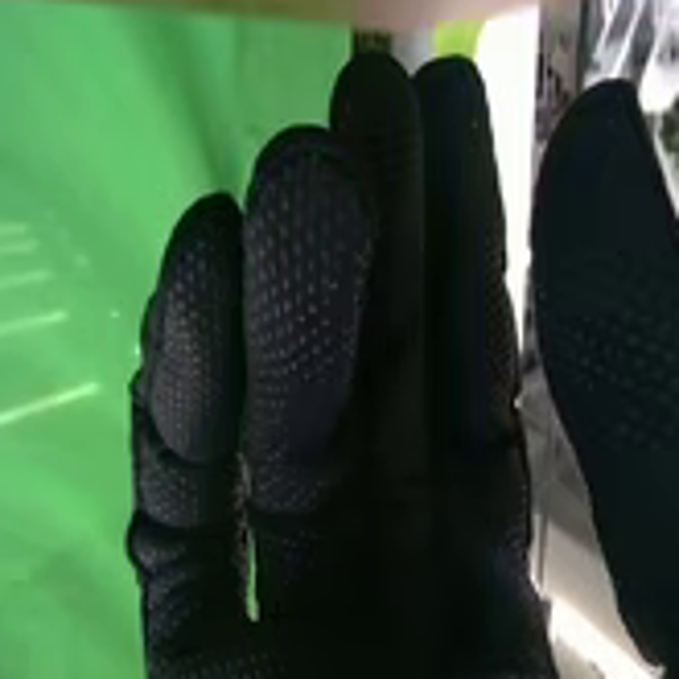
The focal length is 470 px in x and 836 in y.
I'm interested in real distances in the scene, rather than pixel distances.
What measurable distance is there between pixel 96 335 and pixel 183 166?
0.309 m

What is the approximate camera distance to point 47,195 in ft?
3.446

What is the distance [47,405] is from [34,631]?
0.308m

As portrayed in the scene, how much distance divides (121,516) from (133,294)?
1.055 feet

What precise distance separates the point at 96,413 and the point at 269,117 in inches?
24.10

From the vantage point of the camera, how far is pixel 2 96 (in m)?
0.995

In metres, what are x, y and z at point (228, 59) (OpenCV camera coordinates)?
(-0.284, -0.403, 1.225)

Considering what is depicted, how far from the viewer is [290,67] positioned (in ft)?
4.272

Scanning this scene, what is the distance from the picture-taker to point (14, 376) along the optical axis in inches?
41.11

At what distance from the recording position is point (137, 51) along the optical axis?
1.121m

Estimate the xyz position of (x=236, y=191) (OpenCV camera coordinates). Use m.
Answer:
(-0.273, -0.221, 1.266)

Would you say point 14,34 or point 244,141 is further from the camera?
point 244,141

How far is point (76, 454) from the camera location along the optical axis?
1.126 metres

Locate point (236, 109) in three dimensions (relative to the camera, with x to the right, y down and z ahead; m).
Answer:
(-0.268, -0.338, 1.246)

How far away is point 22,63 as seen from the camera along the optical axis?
39.80 inches

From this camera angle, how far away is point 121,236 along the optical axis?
1.135 m

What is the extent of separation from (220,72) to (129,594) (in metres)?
0.798

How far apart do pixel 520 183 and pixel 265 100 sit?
184.6 centimetres

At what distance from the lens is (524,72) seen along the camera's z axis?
2586 mm
